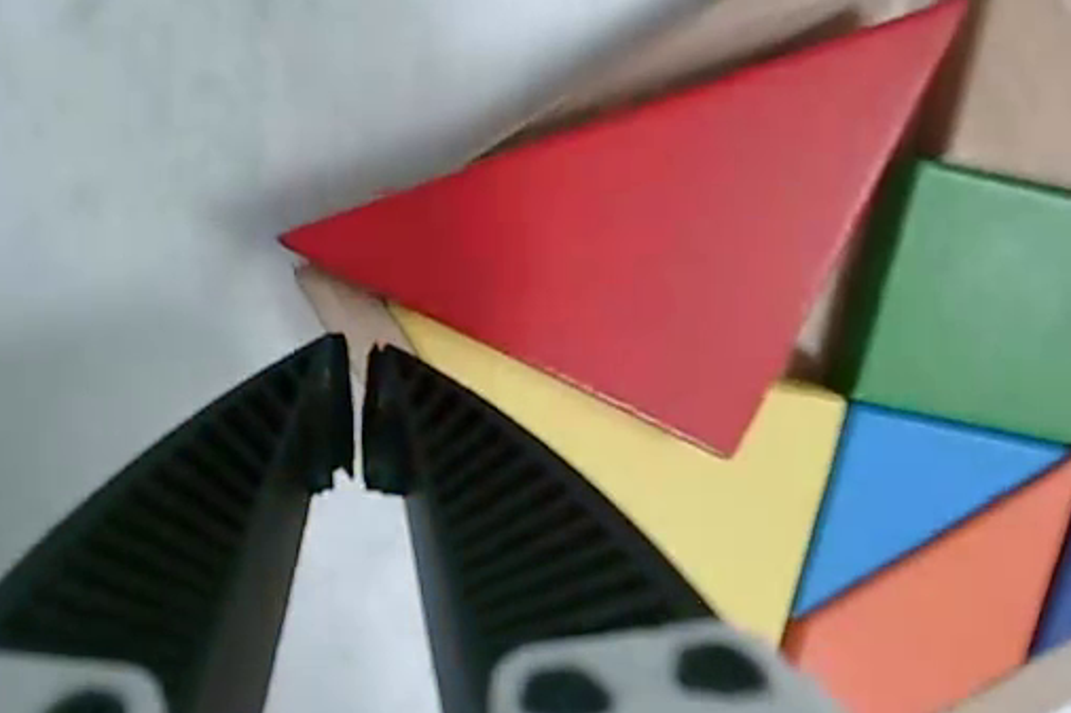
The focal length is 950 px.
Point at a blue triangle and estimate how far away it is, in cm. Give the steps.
Position in the image: (926, 485)
Edge pixels: (853, 405), (935, 539)
Apparent span = √((935 − 853)² + (539 − 405)²) = 157 px
Actual span ≈ 2.6 cm
Depth = focal length × actual span ÷ apparent span = 950 × 2.6 ÷ 157 = 15.7 cm
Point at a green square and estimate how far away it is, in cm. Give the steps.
Position in the image: (968, 305)
Edge pixels: (951, 419), (1001, 178)
Apparent span = √((1001 − 951)² + (419 − 178)²) = 246 px
Actual span ≈ 3.8 cm
Depth = focal length × actual span ÷ apparent span = 950 × 3.8 ÷ 246 = 14.7 cm
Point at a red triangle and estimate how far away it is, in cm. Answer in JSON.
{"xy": [650, 252], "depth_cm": 14.5}
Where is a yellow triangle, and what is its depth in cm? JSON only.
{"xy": [672, 485], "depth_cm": 15.4}
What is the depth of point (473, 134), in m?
0.144
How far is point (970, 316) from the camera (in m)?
0.148
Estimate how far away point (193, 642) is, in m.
0.084
